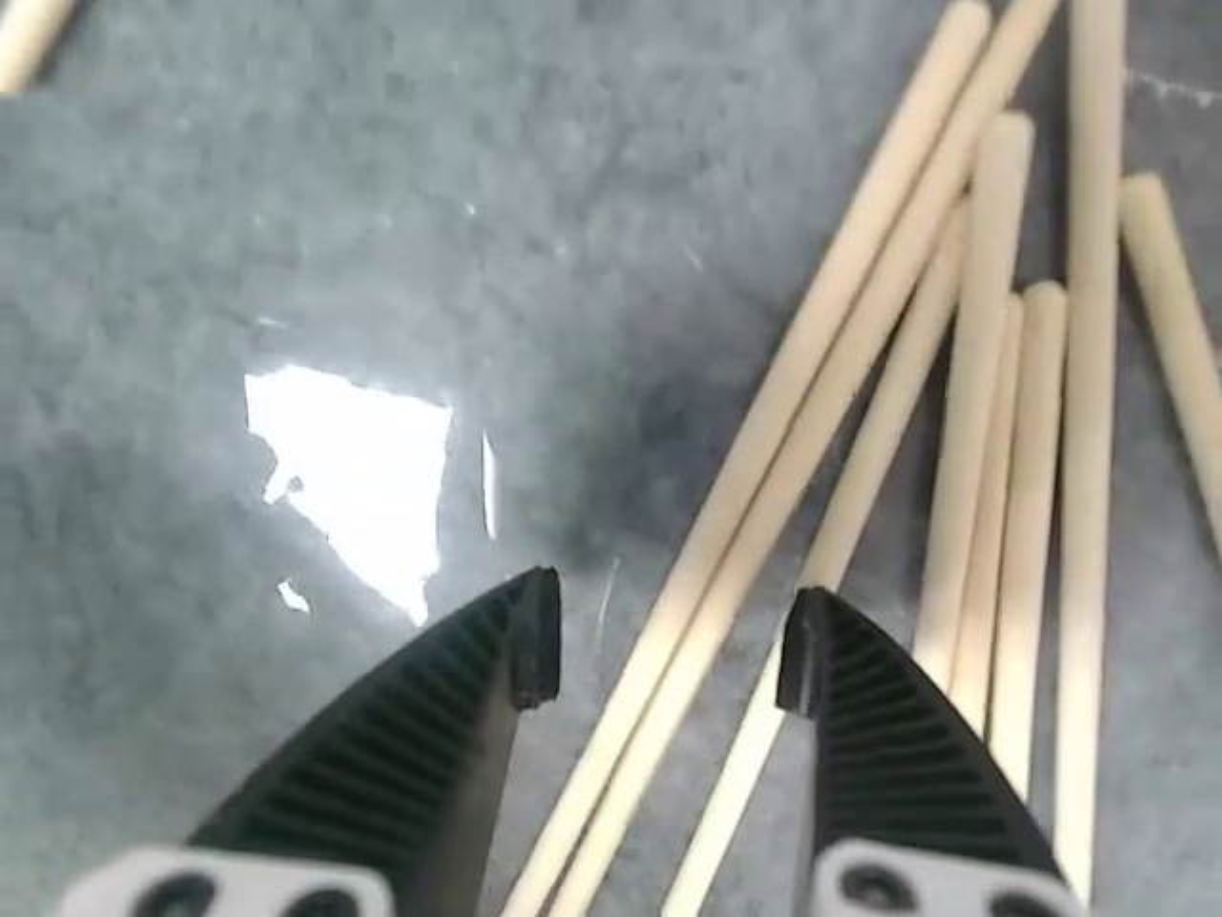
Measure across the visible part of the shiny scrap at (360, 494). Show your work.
Real size: about 2.5 cm
Edge pixels: (265, 487), (438, 501)
Apparent size = sqrt((438 - 265)^2 + (501 - 487)^2) = 174 px
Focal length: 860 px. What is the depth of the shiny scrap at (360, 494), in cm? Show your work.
Depth = focal length * real size / apparent size = 860 * 2.5 / 174 = 12.4 cm
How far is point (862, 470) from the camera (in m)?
0.116
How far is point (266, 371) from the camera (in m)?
0.115
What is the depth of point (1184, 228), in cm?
10.4
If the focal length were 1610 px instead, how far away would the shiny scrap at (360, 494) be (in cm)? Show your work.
Depth = focal length * real size / apparent size = 1610 * 2.5 / 174 = 23.1 cm
